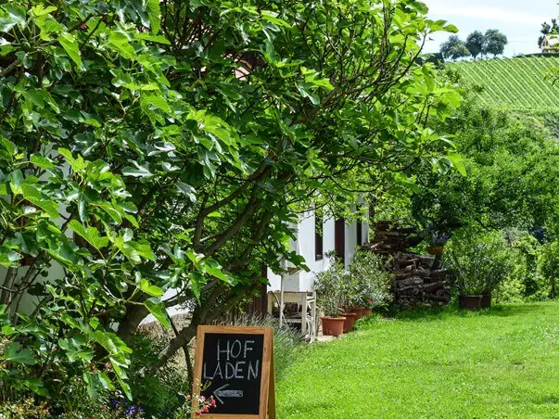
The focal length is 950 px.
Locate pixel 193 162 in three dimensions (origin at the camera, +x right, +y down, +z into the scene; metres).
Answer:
(-0.47, -0.25, 5.19)

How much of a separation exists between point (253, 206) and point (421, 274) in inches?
658

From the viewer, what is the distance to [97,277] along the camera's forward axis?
490 cm

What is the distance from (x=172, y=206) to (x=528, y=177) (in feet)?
53.8

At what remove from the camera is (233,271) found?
785cm

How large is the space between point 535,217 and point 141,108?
61.0 ft

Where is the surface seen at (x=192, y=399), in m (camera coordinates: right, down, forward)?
(-0.60, 1.30, 6.56)

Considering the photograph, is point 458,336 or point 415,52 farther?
point 458,336

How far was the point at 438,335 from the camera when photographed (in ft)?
57.5

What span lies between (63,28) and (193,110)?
0.91m

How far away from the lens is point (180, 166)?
18.1 ft

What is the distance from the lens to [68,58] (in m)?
4.73

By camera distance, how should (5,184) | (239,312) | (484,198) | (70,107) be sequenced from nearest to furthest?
(5,184), (70,107), (239,312), (484,198)

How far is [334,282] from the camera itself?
1864cm

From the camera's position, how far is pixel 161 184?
5.89 meters

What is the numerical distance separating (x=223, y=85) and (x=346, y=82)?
132cm

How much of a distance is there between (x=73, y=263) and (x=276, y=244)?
3718mm

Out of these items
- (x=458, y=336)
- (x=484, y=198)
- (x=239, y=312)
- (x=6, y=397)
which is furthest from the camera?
(x=484, y=198)

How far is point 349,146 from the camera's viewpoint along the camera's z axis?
7208mm

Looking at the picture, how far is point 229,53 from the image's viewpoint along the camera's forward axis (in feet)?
24.8

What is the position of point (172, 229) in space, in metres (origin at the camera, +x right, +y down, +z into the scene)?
(-0.66, 0.12, 5.96)

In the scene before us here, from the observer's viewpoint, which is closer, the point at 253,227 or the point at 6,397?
the point at 6,397

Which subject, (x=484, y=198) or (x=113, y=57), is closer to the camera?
(x=113, y=57)
